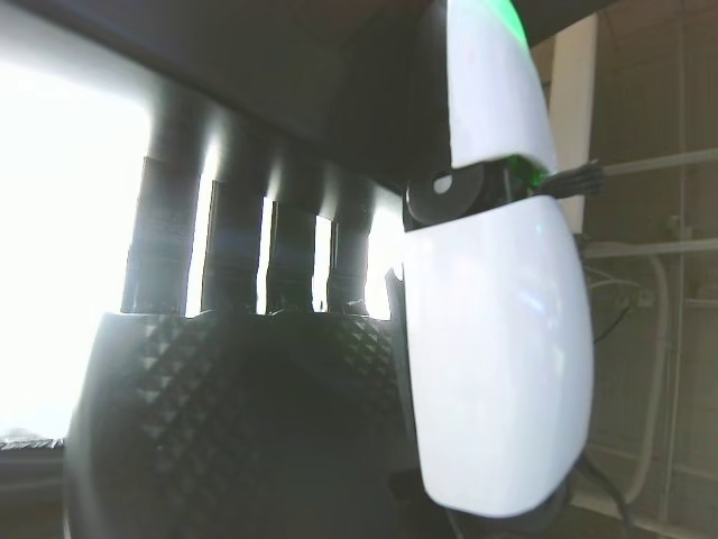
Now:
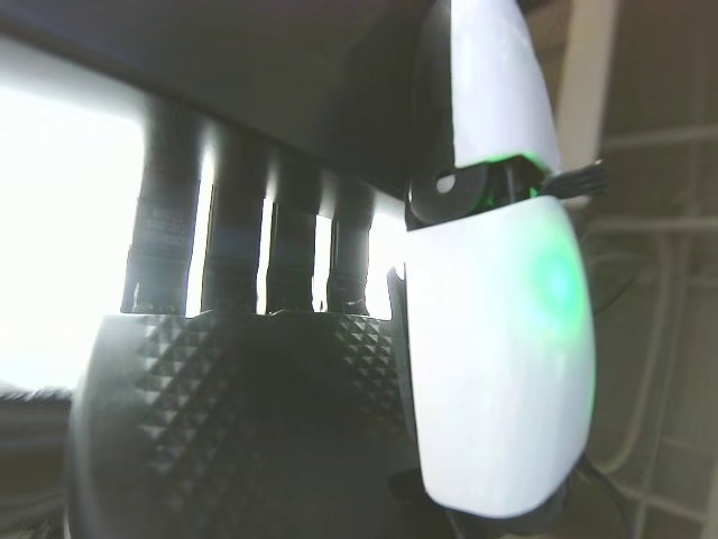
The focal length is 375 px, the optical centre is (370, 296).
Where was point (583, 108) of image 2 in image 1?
[572, 141]
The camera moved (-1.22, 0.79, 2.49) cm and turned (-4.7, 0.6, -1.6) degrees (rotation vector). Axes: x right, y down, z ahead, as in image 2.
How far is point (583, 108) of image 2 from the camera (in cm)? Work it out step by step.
In image 1: (572, 141)
Lens distortion: small
Without the rotation = (572, 141) rotated by (4.7, -0.6, 1.6) degrees = (579, 111)
Disparity in x = 579 - 583 = -4 px, too small to triangulate
Depth ~ 183.0 cm
